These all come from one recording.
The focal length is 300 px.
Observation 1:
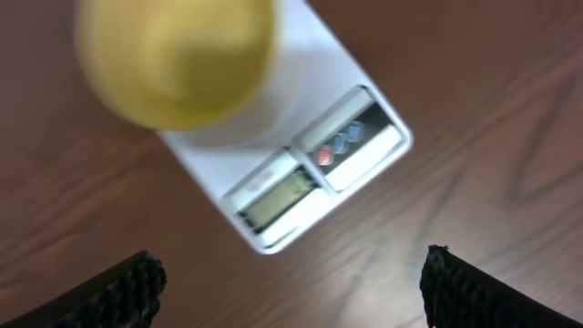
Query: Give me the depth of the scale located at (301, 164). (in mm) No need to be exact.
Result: 229
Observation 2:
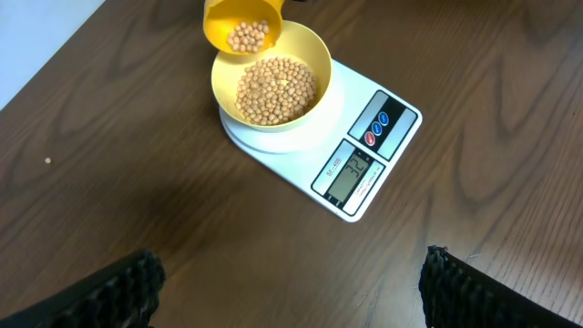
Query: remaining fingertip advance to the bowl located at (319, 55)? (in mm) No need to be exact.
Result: 251
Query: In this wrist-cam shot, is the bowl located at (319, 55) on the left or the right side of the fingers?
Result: right
